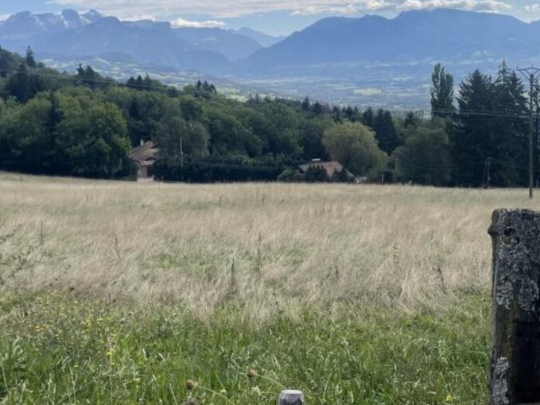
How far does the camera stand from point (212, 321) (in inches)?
280

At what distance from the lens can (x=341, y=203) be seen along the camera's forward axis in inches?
858

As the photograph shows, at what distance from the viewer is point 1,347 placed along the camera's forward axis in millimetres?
5557

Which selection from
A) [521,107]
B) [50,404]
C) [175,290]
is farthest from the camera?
[521,107]

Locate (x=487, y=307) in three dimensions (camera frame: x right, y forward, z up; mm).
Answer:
(2515, 7765, -1209)

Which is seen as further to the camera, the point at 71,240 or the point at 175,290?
the point at 71,240

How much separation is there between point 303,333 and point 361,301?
5.95ft

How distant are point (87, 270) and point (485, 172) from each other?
62199 millimetres

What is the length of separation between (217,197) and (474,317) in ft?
63.8

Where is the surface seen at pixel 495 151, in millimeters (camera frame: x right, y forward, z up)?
(22976, 68044, 5184)

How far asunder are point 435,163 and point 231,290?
6692 cm

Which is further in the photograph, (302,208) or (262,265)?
(302,208)

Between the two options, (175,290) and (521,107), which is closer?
(175,290)

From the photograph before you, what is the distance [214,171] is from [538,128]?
35.6m

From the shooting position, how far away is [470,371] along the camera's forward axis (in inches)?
214

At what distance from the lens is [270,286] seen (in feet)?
30.4

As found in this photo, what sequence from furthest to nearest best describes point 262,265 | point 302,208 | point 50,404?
point 302,208 > point 262,265 > point 50,404

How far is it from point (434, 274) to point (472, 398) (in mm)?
4738

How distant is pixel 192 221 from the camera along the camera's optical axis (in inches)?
638

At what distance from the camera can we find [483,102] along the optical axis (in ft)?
232

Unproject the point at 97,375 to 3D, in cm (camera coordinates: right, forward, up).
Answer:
(-122, 502, -123)

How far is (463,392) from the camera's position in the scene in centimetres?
492

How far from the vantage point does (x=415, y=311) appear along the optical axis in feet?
25.4
